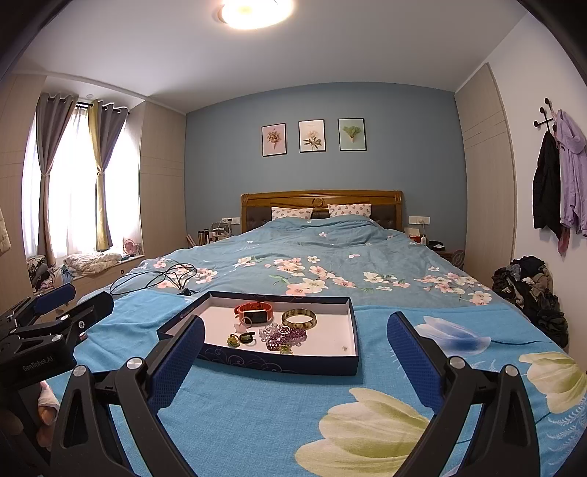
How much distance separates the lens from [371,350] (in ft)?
0.980

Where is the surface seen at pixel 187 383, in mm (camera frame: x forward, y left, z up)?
(229, 136, -164)

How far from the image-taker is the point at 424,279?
32.46 inches

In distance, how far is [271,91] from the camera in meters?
2.275

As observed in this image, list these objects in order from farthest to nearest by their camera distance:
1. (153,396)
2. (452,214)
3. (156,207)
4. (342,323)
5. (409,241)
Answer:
(156,207)
(452,214)
(409,241)
(342,323)
(153,396)

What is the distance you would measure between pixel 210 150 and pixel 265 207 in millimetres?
1167

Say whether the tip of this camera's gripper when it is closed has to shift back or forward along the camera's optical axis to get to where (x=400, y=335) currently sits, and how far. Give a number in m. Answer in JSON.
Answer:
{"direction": "back", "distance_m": 0.036}

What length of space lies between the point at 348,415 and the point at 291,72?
9.020 ft

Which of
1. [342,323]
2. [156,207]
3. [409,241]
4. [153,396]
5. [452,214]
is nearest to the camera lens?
[153,396]

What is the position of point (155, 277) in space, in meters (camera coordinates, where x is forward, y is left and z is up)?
(0.889, 0.636, -0.107)

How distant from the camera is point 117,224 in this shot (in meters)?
2.043

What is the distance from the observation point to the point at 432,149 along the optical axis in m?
1.995

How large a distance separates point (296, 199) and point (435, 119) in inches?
76.87

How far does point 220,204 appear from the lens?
2.734 meters

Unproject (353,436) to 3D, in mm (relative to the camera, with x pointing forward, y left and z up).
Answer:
(158, -56, -174)

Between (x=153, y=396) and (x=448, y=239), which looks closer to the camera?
(x=153, y=396)

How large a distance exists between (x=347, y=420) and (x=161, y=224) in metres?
2.902

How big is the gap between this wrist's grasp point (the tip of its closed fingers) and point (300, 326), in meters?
0.256

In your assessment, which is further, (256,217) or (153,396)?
(256,217)

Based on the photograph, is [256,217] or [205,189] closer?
[256,217]

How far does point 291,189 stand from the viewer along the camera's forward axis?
2.487 m

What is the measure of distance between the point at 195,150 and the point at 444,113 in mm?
3264

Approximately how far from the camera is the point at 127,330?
320 mm

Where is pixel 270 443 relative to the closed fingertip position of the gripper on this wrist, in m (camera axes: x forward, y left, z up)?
(0.026, 0.024, -0.141)

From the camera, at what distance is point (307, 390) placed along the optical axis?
23.0 centimetres

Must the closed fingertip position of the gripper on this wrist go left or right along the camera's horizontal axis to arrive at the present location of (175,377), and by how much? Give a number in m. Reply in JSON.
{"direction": "left", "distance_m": 0.048}

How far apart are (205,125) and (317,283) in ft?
9.541
